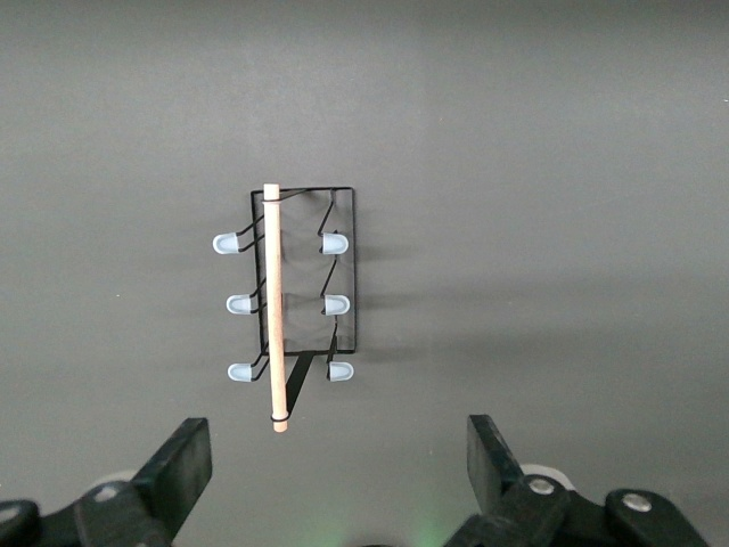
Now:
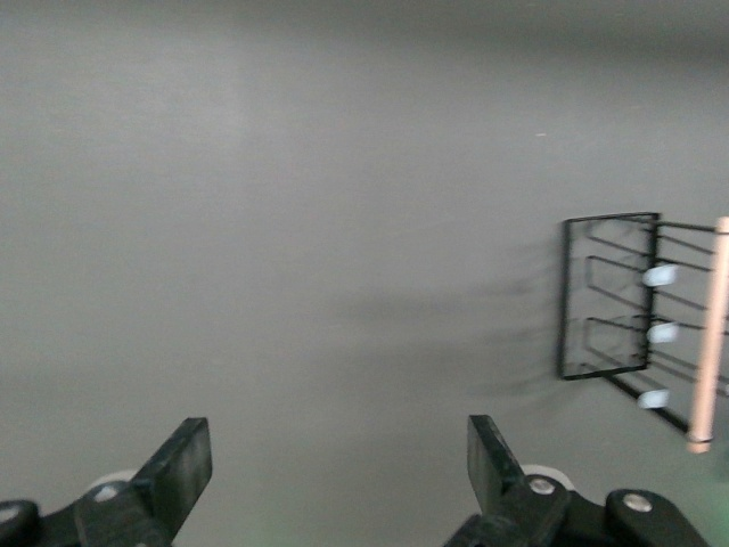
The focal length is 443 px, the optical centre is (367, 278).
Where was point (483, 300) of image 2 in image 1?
[658, 274]
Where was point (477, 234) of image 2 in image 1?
[654, 208]
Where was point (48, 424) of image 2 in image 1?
[254, 394]
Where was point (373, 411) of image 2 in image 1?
[543, 385]
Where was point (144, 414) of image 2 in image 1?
[334, 386]
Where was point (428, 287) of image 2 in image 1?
[602, 263]
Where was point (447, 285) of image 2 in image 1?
[620, 260]
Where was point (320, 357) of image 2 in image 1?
[494, 333]
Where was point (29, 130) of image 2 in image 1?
[242, 137]
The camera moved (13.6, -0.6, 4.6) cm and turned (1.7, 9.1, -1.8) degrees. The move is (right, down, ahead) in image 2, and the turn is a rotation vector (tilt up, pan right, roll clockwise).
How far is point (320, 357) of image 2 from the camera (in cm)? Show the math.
In image 1: (494, 333)
Lens distortion: small
Corrected for the turn = (494, 333) rotated by (-1.7, -9.1, 1.8) degrees = (419, 347)
Parallax in x = 419 − 320 = 99 px
Pixels from centre = 419 − 367 = 52 px
Depth = (focal length × move right − pixels from centre × move ahead) / parallax = (443 × 13.6 − 52 × 4.6) / 99 = (6024.8 − 239.2) / 99 = 5785.6 / 99 = 58.4 cm
